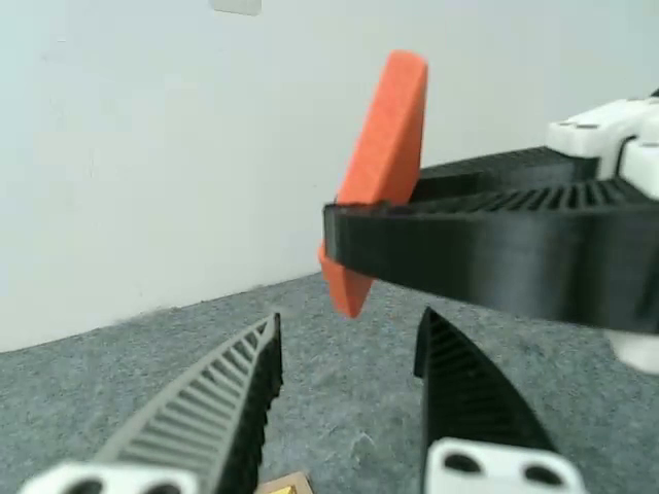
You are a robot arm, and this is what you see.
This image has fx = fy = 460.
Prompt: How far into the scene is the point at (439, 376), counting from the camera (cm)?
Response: Somewhere near 9.9 cm.

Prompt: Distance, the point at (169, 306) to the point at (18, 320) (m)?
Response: Just about 0.160 m.

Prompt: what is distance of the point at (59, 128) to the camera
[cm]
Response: I'd estimate 47.1 cm.

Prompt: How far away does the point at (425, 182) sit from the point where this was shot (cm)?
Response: Around 12.4 cm.

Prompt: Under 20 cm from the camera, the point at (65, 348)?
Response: No.

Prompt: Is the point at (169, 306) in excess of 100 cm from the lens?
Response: No.

